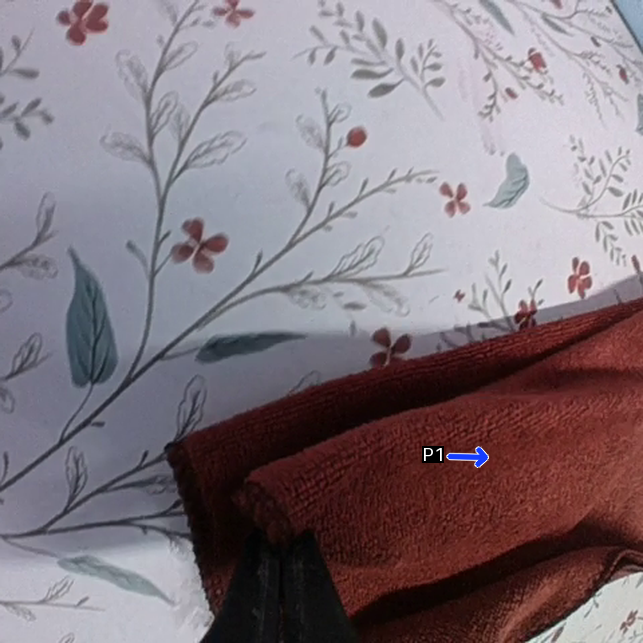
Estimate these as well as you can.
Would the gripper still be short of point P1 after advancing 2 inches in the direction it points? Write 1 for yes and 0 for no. 0
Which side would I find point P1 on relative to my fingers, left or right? Right
